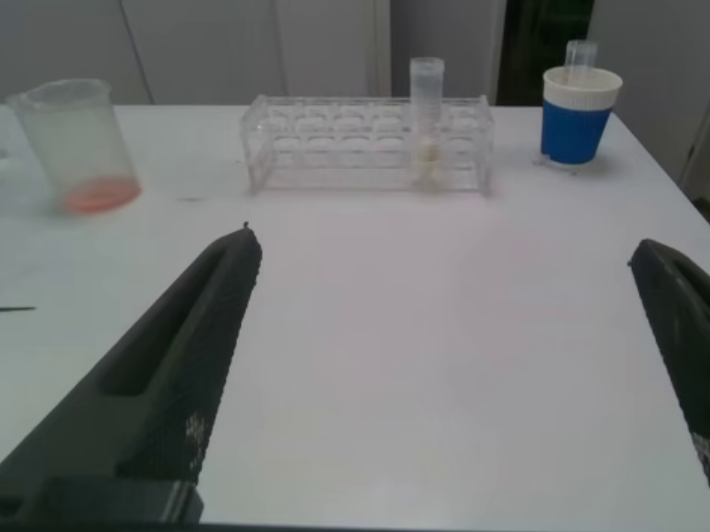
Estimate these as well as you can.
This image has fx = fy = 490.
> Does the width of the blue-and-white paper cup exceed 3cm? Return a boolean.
True
